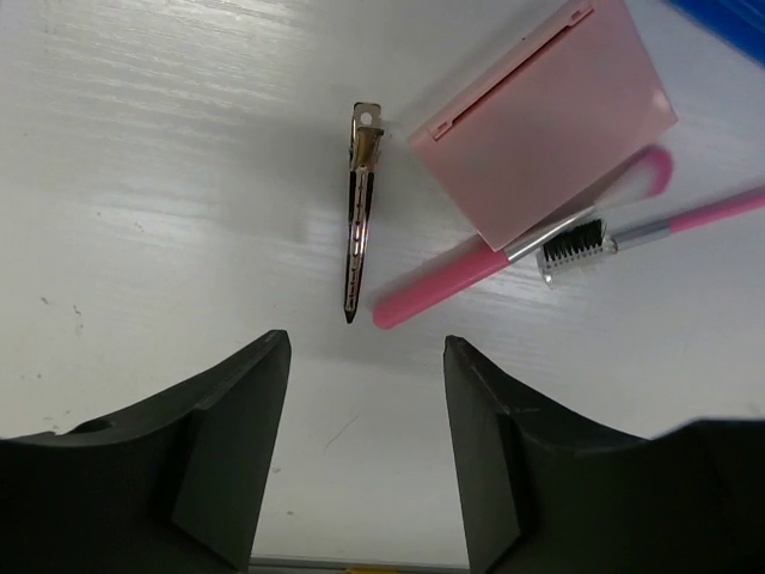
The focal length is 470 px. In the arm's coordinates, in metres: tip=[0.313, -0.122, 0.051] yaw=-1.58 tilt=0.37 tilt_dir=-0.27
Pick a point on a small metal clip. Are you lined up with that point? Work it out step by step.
Small metal clip: pixel (367, 132)
Going straight down, the gripper lands at: (357, 282)
Offset right in the image ~ 0.004 m
Offset up in the image ~ 0.057 m
Image right, in the arm's axes = (cos(yaw), sin(yaw)) = (cos(-1.58), sin(-1.58)) = (-0.009, -1.000)
Image up, in the arm's axes = (-sin(yaw), cos(yaw)) = (1.000, -0.009)
Move = offset right * image right + offset up * image up = 0.004 * (-0.009, -1.000) + 0.057 * (1.000, -0.009) = (0.057, -0.005) m
Goal = tip + move = (0.313, -0.122) + (0.057, -0.005) = (0.370, -0.127) m
Distance to move = sqrt(0.057**2 + (-0.005)**2) = 0.057 m
Lined up (within 0.02 m)? 0.057 >= 0.02, so no
